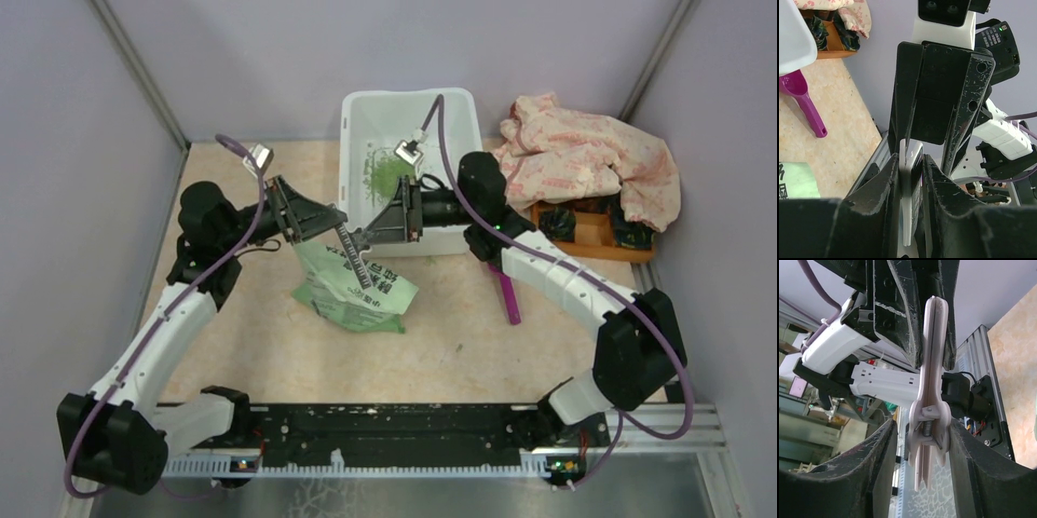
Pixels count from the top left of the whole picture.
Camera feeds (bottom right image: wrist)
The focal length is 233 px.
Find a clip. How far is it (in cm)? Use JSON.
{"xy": [930, 367], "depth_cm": 12.9}
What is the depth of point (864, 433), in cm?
403.2
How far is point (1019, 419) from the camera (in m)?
0.493
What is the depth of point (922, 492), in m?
0.702
